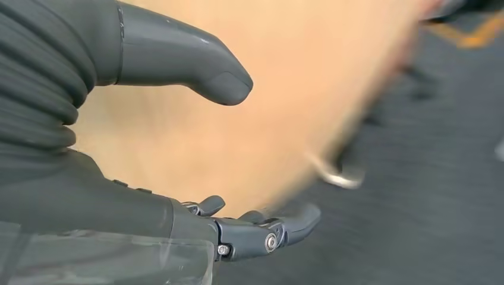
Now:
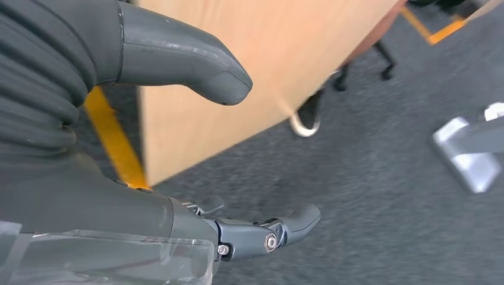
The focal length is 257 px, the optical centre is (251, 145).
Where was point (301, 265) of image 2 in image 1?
out of view
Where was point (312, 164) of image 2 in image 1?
[364, 217]
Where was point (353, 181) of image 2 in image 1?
[421, 230]
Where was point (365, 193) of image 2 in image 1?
[442, 242]
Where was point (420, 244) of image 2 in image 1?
out of view
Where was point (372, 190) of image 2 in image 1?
[450, 237]
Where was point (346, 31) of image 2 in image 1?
[357, 72]
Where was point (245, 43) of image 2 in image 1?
[233, 119]
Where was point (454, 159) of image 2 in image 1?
out of view
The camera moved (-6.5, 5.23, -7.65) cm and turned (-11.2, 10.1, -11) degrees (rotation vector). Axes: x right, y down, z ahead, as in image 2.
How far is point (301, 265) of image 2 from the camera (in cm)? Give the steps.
Match in image 1: out of view, so can't triangulate
Depth ≈ 93.5 cm
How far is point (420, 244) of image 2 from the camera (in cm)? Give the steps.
Match in image 1: out of view, so can't triangulate
Depth ≈ 119.8 cm
